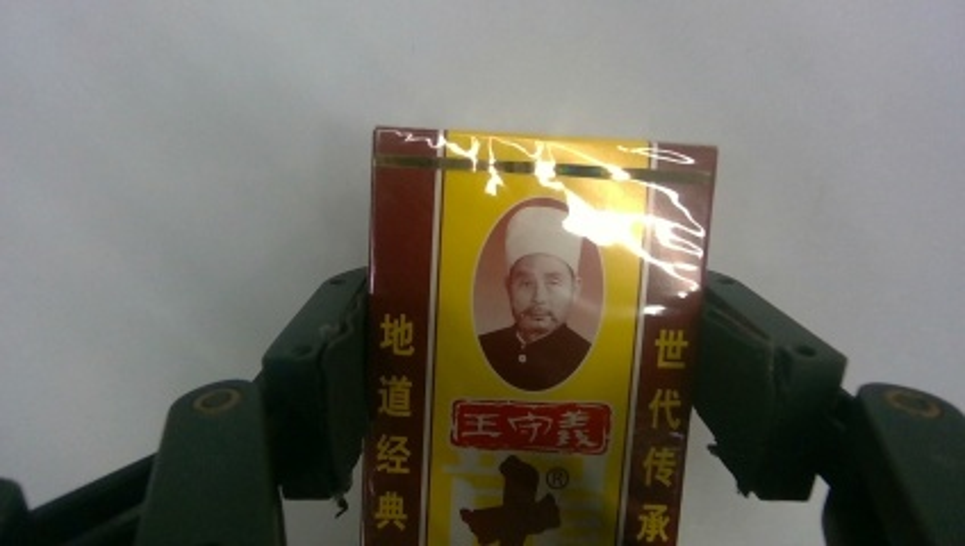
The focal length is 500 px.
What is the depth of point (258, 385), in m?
0.068
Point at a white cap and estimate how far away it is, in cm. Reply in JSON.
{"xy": [538, 235], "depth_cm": 8.0}
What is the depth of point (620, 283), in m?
0.081
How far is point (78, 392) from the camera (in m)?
0.117
